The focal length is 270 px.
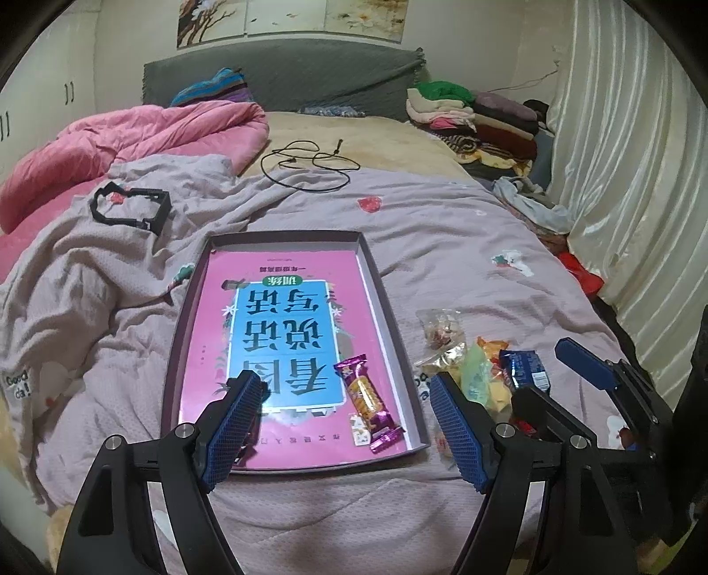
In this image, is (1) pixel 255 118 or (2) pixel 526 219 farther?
(2) pixel 526 219

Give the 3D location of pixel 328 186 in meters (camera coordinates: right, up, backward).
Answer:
(-0.044, 0.259, -0.569)

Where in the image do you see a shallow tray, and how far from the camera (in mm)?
[401,354], 264 mm

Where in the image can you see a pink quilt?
[133,137]

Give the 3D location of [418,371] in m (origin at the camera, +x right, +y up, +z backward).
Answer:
(0.074, -0.072, -0.275)

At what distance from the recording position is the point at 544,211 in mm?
1105

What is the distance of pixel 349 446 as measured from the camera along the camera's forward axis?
0.216m

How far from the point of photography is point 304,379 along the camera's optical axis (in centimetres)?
25.6

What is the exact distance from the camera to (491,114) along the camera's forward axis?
4.248 feet

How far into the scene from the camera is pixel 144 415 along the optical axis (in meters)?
0.197

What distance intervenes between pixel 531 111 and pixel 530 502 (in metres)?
2.165

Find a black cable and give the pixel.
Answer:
(310, 166)

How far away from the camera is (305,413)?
0.233 metres

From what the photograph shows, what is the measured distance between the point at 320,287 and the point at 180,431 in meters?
0.282

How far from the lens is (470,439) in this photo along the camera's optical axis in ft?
0.235

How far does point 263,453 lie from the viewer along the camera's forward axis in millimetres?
201

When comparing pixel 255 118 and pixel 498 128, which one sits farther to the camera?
pixel 498 128

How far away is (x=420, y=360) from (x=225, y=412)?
23.7 centimetres

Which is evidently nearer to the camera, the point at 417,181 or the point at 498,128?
the point at 417,181

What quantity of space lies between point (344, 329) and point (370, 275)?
0.087 meters

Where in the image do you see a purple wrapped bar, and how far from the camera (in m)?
[368,400], 0.226 m
